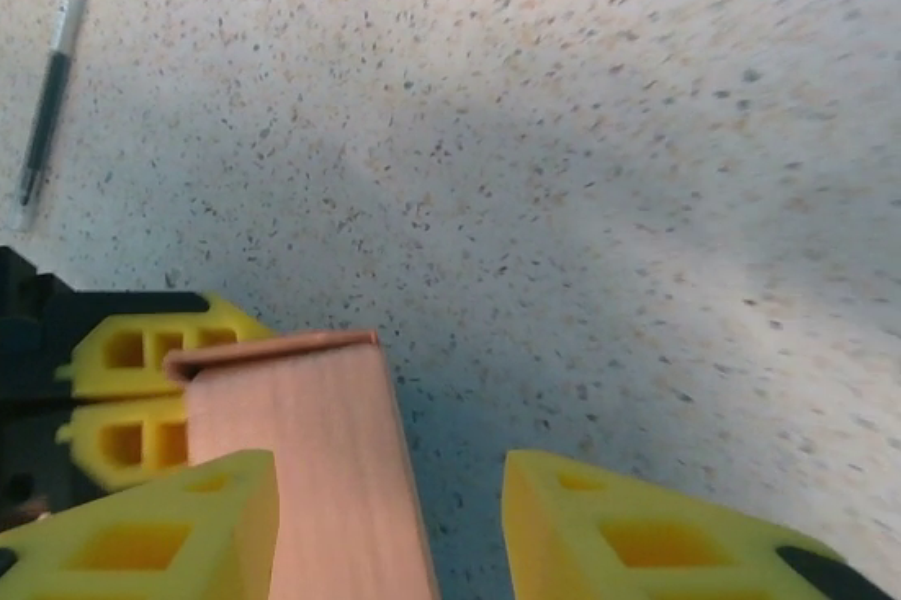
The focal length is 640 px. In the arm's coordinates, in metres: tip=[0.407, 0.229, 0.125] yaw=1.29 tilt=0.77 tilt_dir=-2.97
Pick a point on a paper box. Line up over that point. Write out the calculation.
Paper box: at (321, 484)
Spot straight below the gripper: (536, 430)
Error right in the image ≈ -0.022 m
Error up in the image ≈ -0.003 m
Image right, in the arm's axes = (cos(yaw), sin(yaw)) = (cos(1.29), sin(1.29)) = (0.277, 0.961)
Image up, in the arm's axes = (-sin(yaw), cos(yaw)) = (-0.961, 0.277)
Move = error right × image right + error up × image up = -0.022 × (0.277, 0.961) + (-0.003) × (-0.961, 0.277) = (-0.003, -0.022) m
Goal = tip + move = (0.407, 0.229) + (-0.003, -0.022) = (0.404, 0.207) m
Length of the move = √((-0.003)² + (-0.022)²) = 0.022 m
Lined up to begin with (within 0.02 m)? 0.022 ≥ 0.02, so no
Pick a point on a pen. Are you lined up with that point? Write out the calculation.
Pen: at (53, 74)
Spot straight below the gripper: (536, 430)
Error right in the image ≈ -0.221 m
Error up in the image ≈ 0.165 m
Image right, in the arm's axes = (cos(yaw), sin(yaw)) = (cos(1.29), sin(1.29)) = (0.277, 0.961)
Image up, in the arm's axes = (-sin(yaw), cos(yaw)) = (-0.961, 0.277)
Move = error right × image right + error up × image up = -0.221 × (0.277, 0.961) + 0.165 × (-0.961, 0.277) = (-0.220, -0.167) m
Goal = tip + move = (0.407, 0.229) + (-0.220, -0.167) = (0.187, 0.062) m
Length of the move = √((-0.220)² + (-0.167)²) = 0.276 m
Lined up (within 0.02 m)? 0.276 ≥ 0.02, so no
